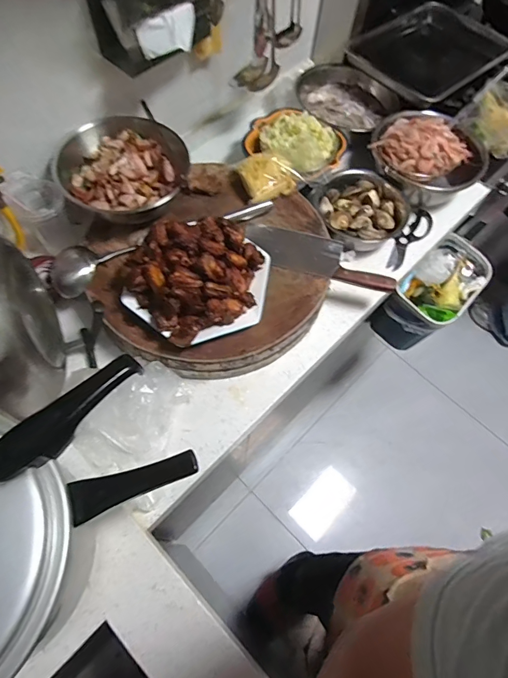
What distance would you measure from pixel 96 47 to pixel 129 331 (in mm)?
503

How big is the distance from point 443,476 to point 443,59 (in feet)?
4.348

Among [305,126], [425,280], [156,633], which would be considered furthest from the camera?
[425,280]

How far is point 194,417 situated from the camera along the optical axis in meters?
0.729

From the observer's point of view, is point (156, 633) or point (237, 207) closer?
point (156, 633)

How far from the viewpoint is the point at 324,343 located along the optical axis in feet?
2.636

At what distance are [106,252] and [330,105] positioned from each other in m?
0.697

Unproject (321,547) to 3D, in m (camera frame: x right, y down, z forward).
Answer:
(0.232, 0.713, 1.413)

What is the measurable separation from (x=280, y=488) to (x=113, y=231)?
107.2 centimetres

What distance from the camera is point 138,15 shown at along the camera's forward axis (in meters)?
0.655

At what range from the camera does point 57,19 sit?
67.9 cm

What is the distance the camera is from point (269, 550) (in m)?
1.393

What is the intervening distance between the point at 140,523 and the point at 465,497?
127.7 centimetres

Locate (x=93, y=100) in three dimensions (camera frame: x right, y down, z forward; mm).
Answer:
(-301, -445, 772)

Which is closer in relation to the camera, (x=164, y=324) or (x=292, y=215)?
(x=164, y=324)

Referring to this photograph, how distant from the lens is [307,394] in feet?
5.235

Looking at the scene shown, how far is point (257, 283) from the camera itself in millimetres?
728

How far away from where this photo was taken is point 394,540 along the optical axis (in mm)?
1437

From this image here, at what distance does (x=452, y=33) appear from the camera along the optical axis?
1.124 meters

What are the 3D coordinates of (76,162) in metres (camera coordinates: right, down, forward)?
(-0.340, -0.338, 0.794)

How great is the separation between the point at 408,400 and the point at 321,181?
1056mm

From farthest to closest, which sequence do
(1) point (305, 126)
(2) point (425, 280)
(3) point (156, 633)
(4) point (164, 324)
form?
1. (2) point (425, 280)
2. (1) point (305, 126)
3. (4) point (164, 324)
4. (3) point (156, 633)

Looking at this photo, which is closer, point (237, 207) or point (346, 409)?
point (237, 207)
